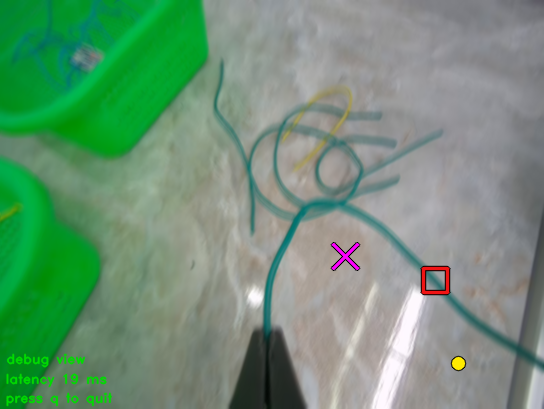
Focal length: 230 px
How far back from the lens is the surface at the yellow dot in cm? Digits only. 17.2
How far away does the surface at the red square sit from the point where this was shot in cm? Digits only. 19.4
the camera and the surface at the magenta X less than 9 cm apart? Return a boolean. false
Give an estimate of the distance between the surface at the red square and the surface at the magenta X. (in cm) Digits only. 7.4
